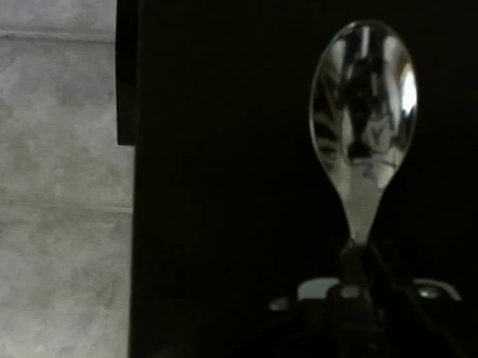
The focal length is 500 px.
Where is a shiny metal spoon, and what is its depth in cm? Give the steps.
Location: (362, 119)
Endpoints: (363, 20), (363, 246)
Span in pixels = 246 − 20 = 226 px
True span ≈ 7.5 cm
Distance = focal length × true span ÷ span in pixels = 500 × 7.5 ÷ 226 = 16.6 cm
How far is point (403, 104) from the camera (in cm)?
16.7
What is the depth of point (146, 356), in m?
0.188
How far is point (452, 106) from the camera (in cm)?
17.5
